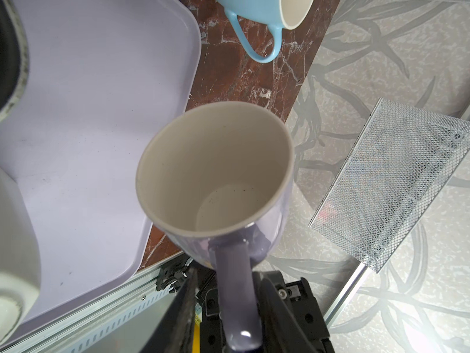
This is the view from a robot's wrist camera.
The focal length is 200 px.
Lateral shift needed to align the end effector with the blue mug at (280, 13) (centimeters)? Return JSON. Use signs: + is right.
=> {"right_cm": 5.0}
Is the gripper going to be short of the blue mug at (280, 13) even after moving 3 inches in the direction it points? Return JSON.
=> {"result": true}
